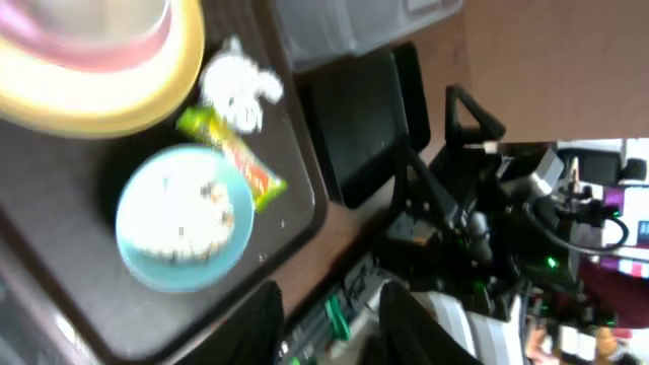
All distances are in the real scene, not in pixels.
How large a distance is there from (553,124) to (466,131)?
57.7 cm

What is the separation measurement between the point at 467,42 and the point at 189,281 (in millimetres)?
813

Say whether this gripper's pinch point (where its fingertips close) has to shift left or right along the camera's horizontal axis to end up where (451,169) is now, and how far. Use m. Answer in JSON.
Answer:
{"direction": "right", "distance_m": 0.133}

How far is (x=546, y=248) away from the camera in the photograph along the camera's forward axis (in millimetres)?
326

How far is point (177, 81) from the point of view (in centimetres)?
29.3

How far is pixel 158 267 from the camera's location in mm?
285

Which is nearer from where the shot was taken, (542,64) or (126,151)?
(126,151)

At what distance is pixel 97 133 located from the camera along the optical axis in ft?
0.819

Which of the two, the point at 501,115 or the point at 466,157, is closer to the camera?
the point at 466,157

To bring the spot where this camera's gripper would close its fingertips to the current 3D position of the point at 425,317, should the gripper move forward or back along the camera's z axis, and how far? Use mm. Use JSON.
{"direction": "back", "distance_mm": 25}

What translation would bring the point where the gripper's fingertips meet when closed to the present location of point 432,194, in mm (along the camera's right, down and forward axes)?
(97, -24, 205)

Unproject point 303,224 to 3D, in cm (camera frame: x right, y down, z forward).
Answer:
(-3.2, 5.5, 43.9)

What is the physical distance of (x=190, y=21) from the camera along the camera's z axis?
29.4 cm

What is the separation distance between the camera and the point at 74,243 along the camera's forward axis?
0.257 meters

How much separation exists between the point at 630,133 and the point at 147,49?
908 mm

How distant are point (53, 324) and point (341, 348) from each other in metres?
0.348

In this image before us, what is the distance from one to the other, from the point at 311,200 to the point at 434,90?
0.409m

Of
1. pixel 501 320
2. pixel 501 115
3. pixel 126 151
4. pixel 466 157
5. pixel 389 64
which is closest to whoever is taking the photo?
pixel 126 151

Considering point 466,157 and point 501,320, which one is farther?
point 501,320

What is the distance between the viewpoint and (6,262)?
0.739 feet

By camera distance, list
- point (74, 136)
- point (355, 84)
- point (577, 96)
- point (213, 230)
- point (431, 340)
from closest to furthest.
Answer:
point (431, 340), point (74, 136), point (213, 230), point (355, 84), point (577, 96)

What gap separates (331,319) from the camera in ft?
1.526

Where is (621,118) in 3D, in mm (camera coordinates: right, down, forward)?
(628, -140, 697)

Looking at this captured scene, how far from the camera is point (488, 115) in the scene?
347 millimetres

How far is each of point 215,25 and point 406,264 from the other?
0.381 meters

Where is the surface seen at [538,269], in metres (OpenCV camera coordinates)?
(0.219, 0.089, 0.339)

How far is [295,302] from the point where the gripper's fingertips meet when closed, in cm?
36.4
